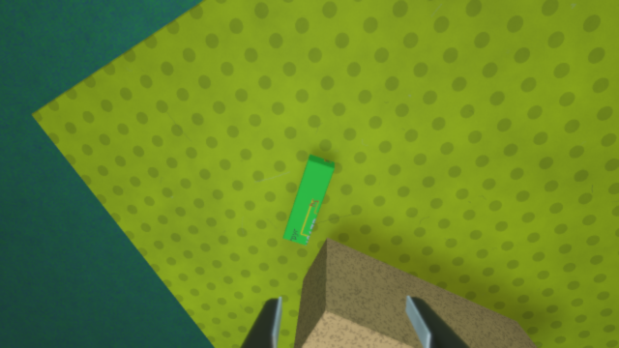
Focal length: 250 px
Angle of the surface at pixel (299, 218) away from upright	90 degrees
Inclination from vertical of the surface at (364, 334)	89 degrees
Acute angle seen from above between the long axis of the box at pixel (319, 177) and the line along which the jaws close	72 degrees
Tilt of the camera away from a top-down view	20 degrees
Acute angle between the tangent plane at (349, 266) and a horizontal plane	90 degrees
